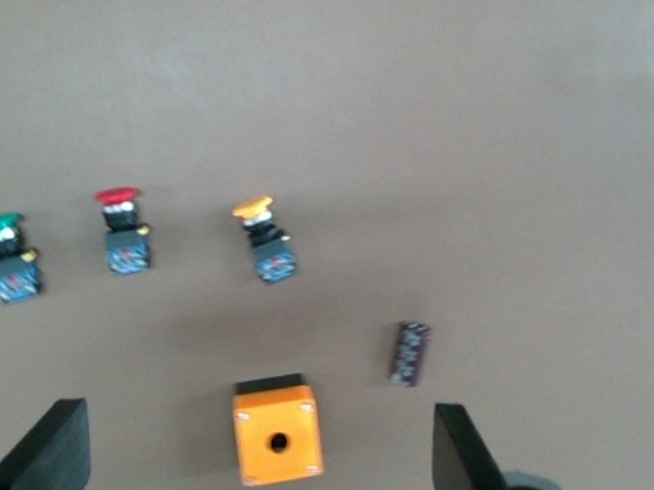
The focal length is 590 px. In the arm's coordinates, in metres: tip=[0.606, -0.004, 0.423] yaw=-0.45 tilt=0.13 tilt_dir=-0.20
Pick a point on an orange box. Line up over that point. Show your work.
Orange box: pixel (275, 434)
Going straight down, the gripper lands at: (236, 229)
Offset right in the picture ≈ 0.032 m
Offset up in the picture ≈ -0.195 m
Picture right, in the arm's axes = (cos(yaw), sin(yaw)) = (cos(-0.45), sin(-0.45)) = (0.900, -0.435)
Picture up, in the arm's axes = (-sin(yaw), cos(yaw)) = (0.435, 0.900)
Move = offset right × picture right + offset up × picture up = 0.032 × (0.900, -0.435) + (-0.195) × (0.435, 0.900) = (-0.056, -0.189) m
Target = tip + move = (0.606, -0.004) + (-0.056, -0.189) = (0.550, -0.193) m
Distance to move = √((-0.056)² + (-0.189)²) = 0.197 m
Lined up already (within 0.02 m)? 0.197 ≥ 0.02, so no
